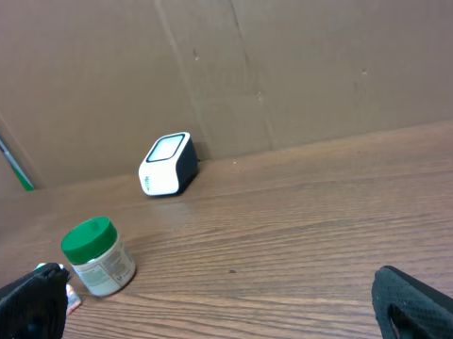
Is the jar @ (92, 248) further left than the gripper is? Answer in JSON.
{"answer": true}
Along the approach axis only, how far from the fingertips to the jar @ (92, 248) in centimeters? Answer in JSON.
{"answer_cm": 22.0}
